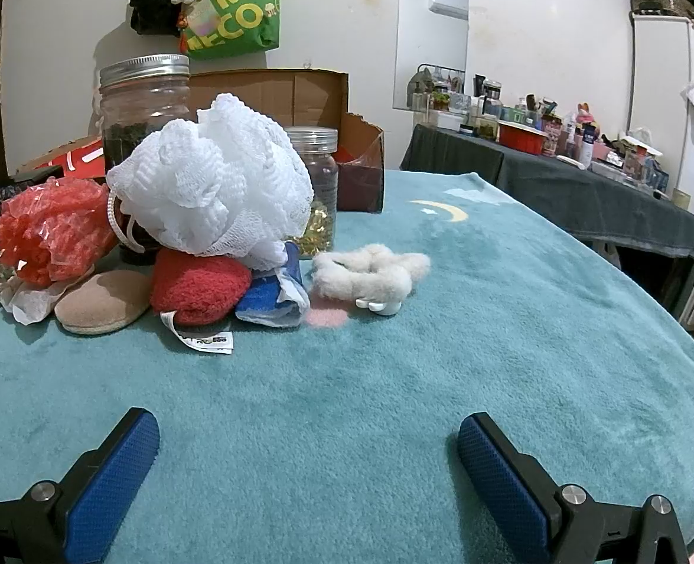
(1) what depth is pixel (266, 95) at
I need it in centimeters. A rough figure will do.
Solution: It's roughly 47cm from the lens.
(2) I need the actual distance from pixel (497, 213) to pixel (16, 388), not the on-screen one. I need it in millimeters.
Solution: The distance is about 416mm.
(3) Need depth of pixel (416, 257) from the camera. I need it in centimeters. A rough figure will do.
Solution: Its depth is about 18cm.
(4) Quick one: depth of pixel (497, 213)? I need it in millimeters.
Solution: Its depth is about 366mm.
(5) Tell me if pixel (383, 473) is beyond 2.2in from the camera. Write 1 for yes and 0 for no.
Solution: 1
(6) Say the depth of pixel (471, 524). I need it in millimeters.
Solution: Close to 80mm.
